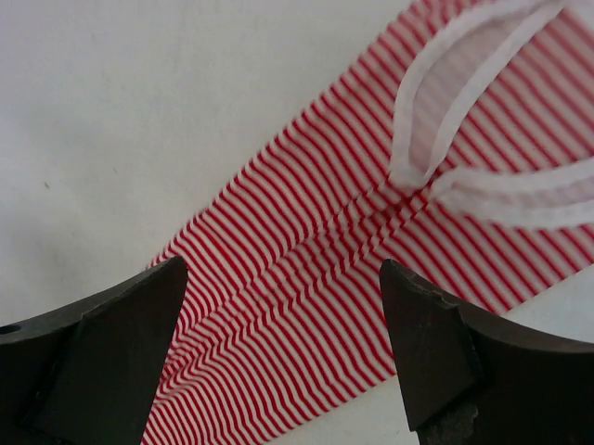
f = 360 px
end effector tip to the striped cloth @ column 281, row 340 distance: 17 centimetres
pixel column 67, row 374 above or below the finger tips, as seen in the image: below
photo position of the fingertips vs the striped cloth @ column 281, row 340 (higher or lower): higher
